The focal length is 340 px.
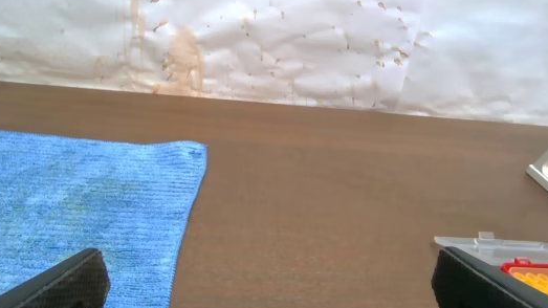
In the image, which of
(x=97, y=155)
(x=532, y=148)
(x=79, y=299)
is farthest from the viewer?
(x=532, y=148)

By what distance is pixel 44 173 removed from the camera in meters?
0.38

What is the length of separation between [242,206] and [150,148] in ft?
0.53

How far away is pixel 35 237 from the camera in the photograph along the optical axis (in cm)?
30.2

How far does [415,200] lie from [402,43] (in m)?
0.30

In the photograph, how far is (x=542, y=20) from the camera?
58.0 cm

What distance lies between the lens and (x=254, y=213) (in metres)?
0.37

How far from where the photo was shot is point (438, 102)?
2.109 ft

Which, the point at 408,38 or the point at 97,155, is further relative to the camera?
the point at 408,38

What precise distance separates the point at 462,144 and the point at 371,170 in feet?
0.67

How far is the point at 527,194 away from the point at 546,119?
1.021 feet

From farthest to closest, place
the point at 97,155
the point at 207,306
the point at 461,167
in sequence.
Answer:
the point at 461,167 → the point at 97,155 → the point at 207,306

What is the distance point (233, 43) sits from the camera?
0.57m

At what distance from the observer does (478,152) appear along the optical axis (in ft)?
1.78

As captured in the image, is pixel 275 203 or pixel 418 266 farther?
pixel 275 203

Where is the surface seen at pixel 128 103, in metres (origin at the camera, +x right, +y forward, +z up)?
(-0.246, 0.563, 0.086)

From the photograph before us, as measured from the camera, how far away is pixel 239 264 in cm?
30.7

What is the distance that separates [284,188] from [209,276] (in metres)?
0.15

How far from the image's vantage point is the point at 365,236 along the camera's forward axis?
1.170 feet

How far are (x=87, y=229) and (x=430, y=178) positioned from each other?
41.6cm

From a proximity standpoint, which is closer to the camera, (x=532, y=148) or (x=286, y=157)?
(x=286, y=157)

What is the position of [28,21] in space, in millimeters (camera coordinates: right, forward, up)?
(-406, 538, 219)

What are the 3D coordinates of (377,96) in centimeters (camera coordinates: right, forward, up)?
(19.1, 63.0, 10.6)
